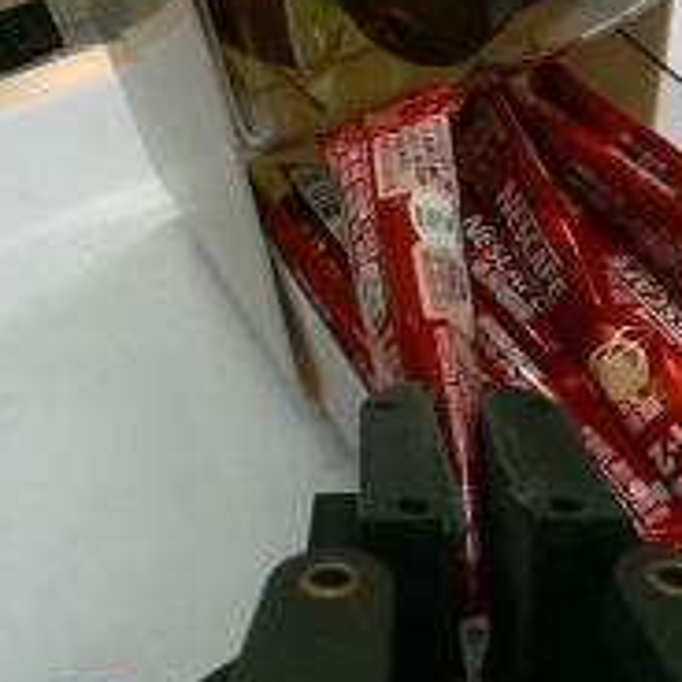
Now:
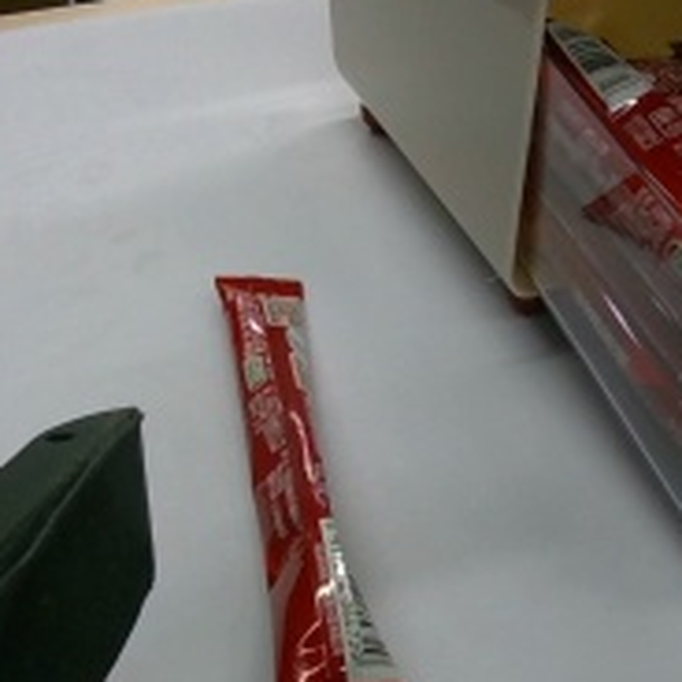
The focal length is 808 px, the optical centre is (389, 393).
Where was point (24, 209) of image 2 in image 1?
out of view
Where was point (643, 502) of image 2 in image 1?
hidden
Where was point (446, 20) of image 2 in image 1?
[202, 178]
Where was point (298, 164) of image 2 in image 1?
[135, 276]
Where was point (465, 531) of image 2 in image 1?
hidden
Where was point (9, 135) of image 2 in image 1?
out of view
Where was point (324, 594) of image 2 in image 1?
out of view
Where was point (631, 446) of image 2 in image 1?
hidden
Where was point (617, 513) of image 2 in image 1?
hidden
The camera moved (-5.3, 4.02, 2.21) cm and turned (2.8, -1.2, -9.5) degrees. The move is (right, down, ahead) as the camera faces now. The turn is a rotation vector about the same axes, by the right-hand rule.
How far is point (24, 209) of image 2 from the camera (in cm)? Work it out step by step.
In image 1: out of view, so can't triangulate
Depth by eye: about 29.0 cm
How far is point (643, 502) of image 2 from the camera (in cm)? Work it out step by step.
In image 1: hidden, so can't triangulate
Depth by eye: about 19.0 cm
